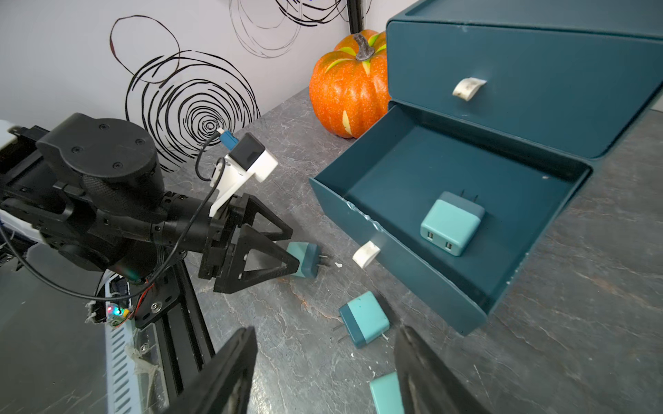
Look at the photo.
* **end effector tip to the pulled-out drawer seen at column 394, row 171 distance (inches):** 9.5
